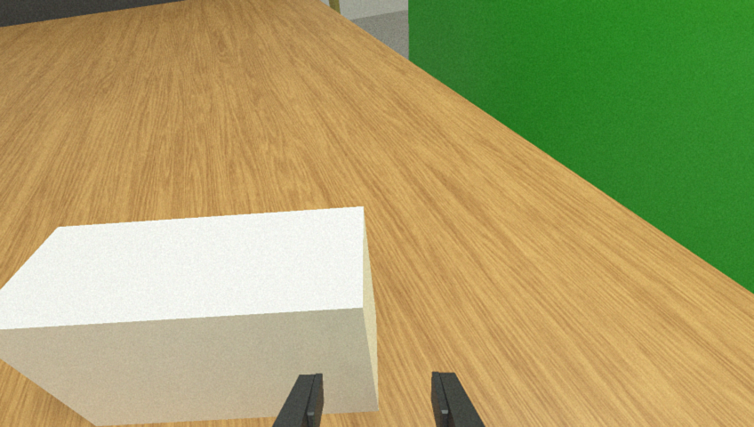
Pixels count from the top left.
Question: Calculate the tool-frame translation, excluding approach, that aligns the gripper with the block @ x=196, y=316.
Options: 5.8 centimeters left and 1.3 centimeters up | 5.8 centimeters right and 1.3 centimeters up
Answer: 5.8 centimeters left and 1.3 centimeters up

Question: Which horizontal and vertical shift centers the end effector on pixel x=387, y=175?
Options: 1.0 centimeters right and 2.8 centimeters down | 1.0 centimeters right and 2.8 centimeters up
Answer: 1.0 centimeters right and 2.8 centimeters up

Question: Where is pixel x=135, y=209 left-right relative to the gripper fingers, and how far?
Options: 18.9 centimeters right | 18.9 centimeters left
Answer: 18.9 centimeters left

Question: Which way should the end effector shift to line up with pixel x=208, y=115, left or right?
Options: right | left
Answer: left

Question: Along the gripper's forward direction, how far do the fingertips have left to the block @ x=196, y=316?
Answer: 1.7 centimeters.

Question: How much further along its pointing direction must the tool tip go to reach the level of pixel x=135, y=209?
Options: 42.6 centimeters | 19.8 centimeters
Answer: 19.8 centimeters

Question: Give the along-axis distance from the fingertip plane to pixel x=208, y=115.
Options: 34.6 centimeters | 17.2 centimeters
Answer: 34.6 centimeters

